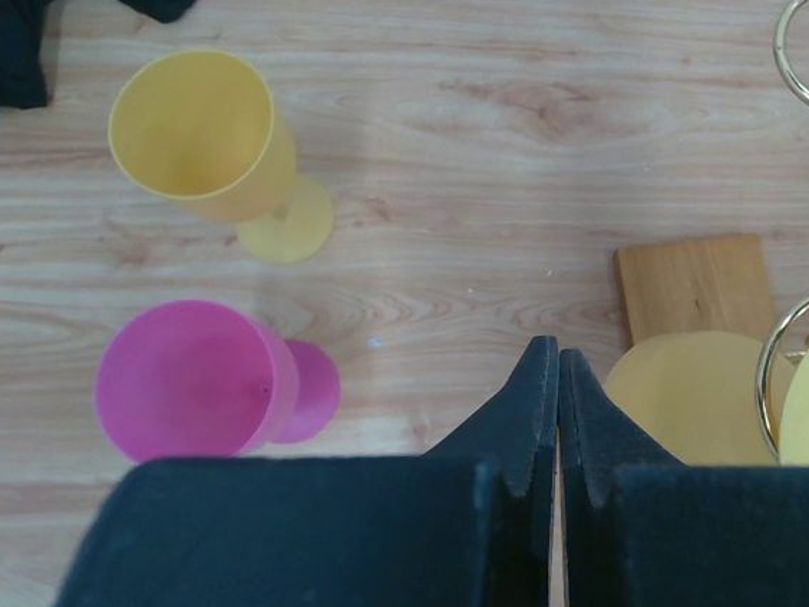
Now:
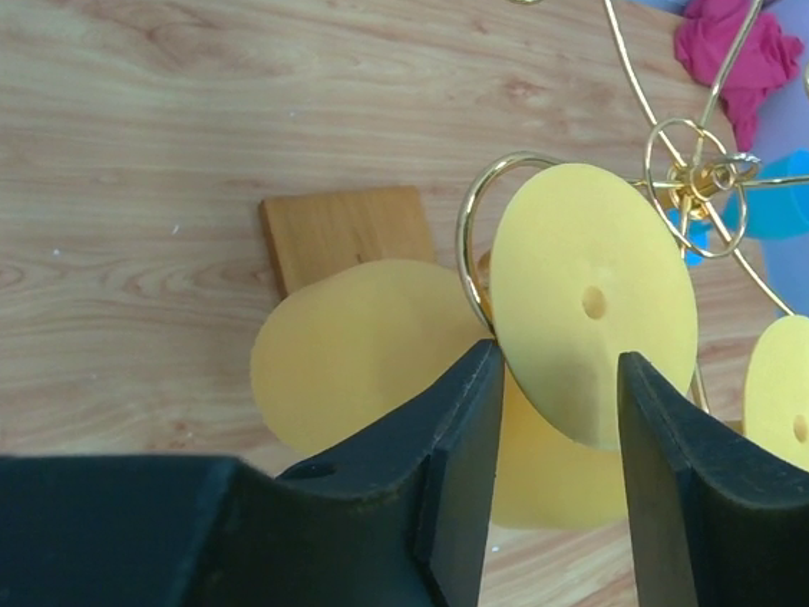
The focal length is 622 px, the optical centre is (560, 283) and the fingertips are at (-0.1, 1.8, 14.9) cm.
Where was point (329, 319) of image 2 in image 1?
[656, 381]
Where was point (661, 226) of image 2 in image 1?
out of view
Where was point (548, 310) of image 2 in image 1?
out of view
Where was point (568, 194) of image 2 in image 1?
out of view
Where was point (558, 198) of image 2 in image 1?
out of view
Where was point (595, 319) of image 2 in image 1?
out of view
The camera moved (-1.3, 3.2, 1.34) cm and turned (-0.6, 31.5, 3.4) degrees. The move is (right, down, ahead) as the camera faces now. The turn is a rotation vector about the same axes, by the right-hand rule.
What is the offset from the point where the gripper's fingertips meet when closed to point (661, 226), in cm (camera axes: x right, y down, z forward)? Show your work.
In image 1: out of view, so can't triangulate
Depth ≈ 18.3 cm
Right of the camera = (x - centre x) · depth / focal length = (661 - 560) · 18.3 / 622 = 3.0 cm
Down from the camera = (y - centre y) · depth / focal length = (226 - 283) · 18.3 / 622 = -1.7 cm
Offset = (right, down, depth) - fingertips = (3.0, -1.7, 18.3) - (-0.1, 1.8, 14.9) = (3.1, -3.5, 3.4) cm
If I closed now, would that point be between the fingertips? no
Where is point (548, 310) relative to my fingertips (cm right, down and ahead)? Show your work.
In image 1: out of view, so can't triangulate
Depth ≈ 14.9 cm
Right of the camera = (x - centre x) · depth / focal length = (548 - 560) · 14.9 / 622 = -0.3 cm
Down from the camera = (y - centre y) · depth / focal length = (310 - 283) · 14.9 / 622 = 0.6 cm
Offset = (right, down, depth) - fingertips = (-0.3, 0.6, 14.9) - (-0.1, 1.8, 14.9) = (-0.2, -1.2, 0.0) cm
If I closed now, would that point be between the fingertips? maybe
